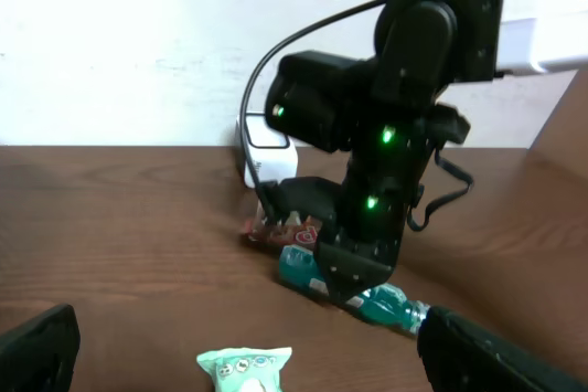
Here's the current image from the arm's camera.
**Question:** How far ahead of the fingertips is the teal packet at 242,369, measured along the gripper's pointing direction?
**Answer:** 137 mm

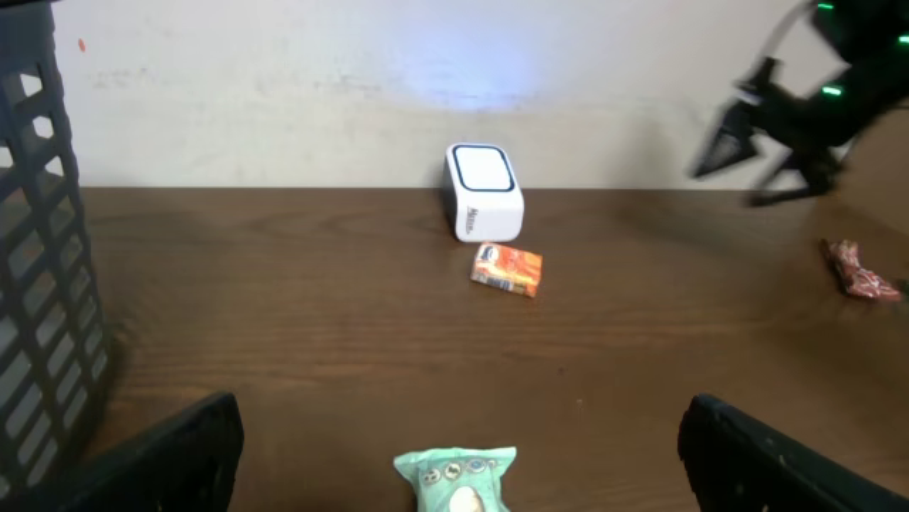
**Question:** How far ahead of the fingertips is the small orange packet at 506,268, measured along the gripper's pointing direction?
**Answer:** 403 mm

